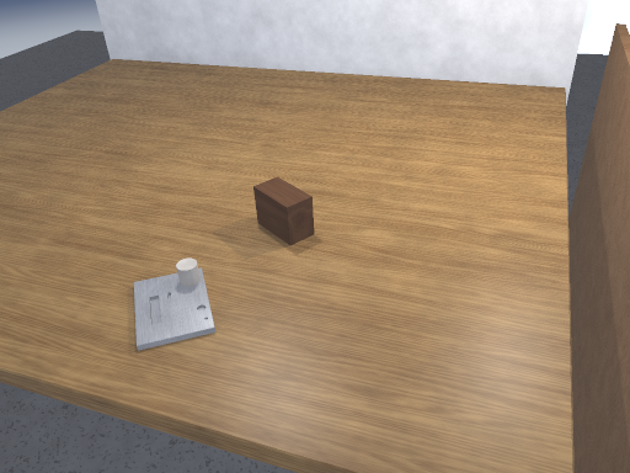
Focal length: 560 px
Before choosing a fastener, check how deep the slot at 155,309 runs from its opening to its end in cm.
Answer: 0.6 centimeters
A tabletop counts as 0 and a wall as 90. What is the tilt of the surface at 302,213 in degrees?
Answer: 90 deg
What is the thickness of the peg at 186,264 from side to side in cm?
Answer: 2.9 centimeters
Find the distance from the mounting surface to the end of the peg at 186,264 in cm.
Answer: 2.9 centimeters
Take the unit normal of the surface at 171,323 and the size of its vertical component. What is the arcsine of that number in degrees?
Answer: 90 deg
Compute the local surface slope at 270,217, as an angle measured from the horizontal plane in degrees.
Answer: 90 deg
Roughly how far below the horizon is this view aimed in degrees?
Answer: 34 deg
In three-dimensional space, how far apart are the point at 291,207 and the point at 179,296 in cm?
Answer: 20.8 centimeters
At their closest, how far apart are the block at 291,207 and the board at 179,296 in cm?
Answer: 13.6 centimeters
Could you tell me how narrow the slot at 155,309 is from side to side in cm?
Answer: 1.3 centimeters
